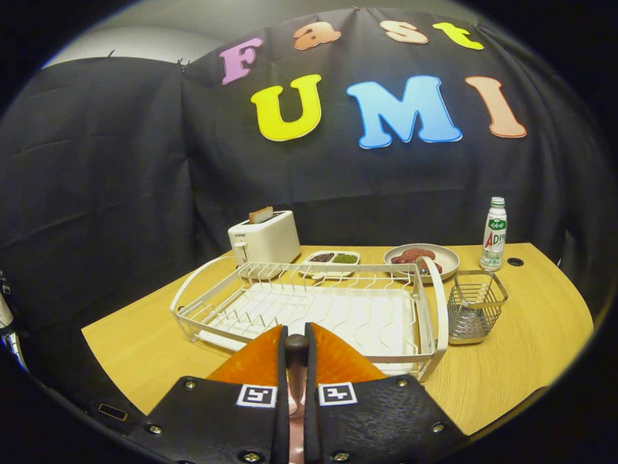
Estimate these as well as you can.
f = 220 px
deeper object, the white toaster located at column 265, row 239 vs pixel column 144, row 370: the white toaster located at column 265, row 239
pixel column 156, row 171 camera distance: 30.7 inches
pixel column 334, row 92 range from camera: 24.8 inches
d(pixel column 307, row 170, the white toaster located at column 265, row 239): 14.2 inches
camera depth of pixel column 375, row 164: 26.4 inches
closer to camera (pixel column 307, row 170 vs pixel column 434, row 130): pixel column 434, row 130
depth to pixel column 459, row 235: 24.5 inches
